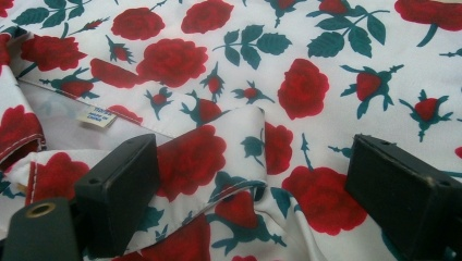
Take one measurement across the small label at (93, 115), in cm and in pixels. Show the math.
True span ≈ 1.4 cm
Opposite edges: (83, 112), (112, 121)
Apparent span = sqrt((112 - 83)^2 + (121 - 112)^2) = 30 px
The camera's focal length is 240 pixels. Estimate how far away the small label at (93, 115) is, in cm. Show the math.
Distance = focal length * true span / apparent span = 240 * 1.4 / 30 = 11.2 cm
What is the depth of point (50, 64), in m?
0.14
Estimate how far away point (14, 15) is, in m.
0.16
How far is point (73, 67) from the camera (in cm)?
14.1
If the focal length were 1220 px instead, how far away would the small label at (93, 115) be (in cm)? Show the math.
Distance = focal length * true span / apparent span = 1220 * 1.4 / 30 = 56.9 cm
